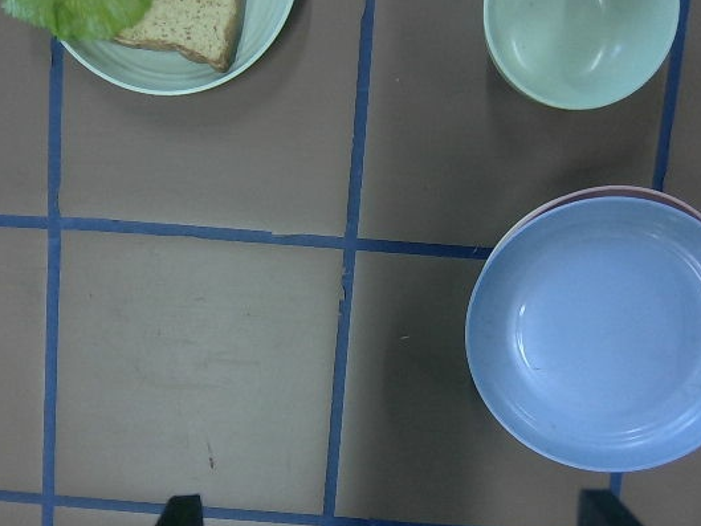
With the spot at pixel (657, 44) set to zero depth, the spot at pixel (463, 485) sits at 0.072 m.
Measured from the camera, the spot at pixel (304, 204) is 0.495 m away.
The camera sees the spot at pixel (612, 510) at a depth of 0.131 m.
The picture puts the spot at pixel (366, 293) at a depth of 0.502 m.
